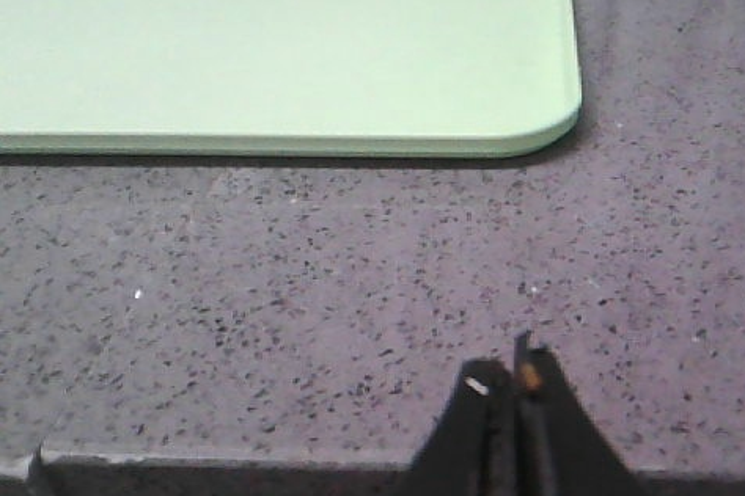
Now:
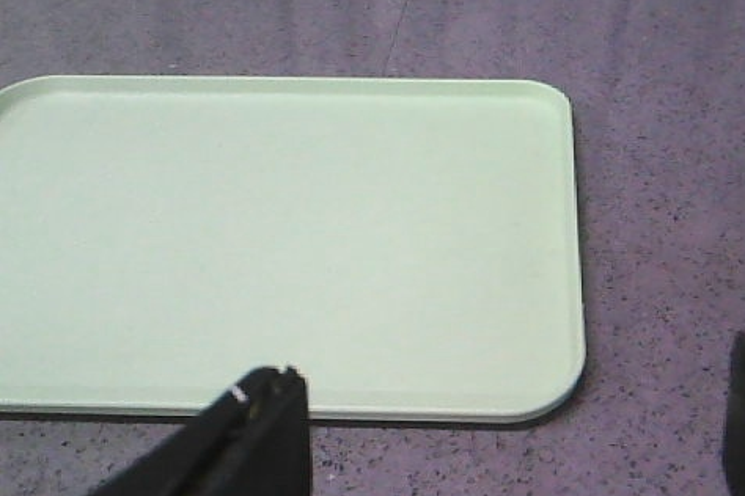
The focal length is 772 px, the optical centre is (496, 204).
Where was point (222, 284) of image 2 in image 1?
[185, 70]
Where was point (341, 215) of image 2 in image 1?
[320, 26]
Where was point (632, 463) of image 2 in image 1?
[635, 190]
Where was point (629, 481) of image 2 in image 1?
[632, 202]
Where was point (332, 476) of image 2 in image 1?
[294, 201]
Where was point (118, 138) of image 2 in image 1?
out of view
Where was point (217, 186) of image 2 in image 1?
[189, 7]
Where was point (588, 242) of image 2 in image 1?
[585, 45]
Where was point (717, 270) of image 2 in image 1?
[726, 62]
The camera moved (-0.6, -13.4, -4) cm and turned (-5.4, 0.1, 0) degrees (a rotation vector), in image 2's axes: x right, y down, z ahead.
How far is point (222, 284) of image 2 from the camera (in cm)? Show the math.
In image 1: (185, 70)
Lens distortion: small
With the camera's turn undone = (185, 70) rotated by (5.4, -0.1, 0) degrees = (177, -7)
Disparity in y = -7 − 284 = -291 px
Pixels from centre = -7 − 204 = -211 px
Depth = (focal length × move down − pixels from centre × move ahead) ÷ disparity = (772 × (-13.4) − (-211) × (-4)) ÷ (-291) = (-10344.8 − 844) ÷ (-291) = -11188.8 ÷ (-291) = 38.4 cm
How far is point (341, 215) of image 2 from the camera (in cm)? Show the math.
In image 1: (320, 26)
Lens distortion: small
With the camera's turn undone = (320, 26) rotated by (5.4, -0.1, 0) degrees = (314, -53)
Disparity in y = -53 − 215 = -268 px
Pixels from centre = -53 − 204 = -257 px
Depth = (focal length × move down − pixels from centre × move ahead) ÷ disparity = (772 × (-13.4) − (-257) × (-4)) ÷ (-268) = (-10344.8 − 1028) ÷ (-268) = -11372.8 ÷ (-268) = 42.4 cm
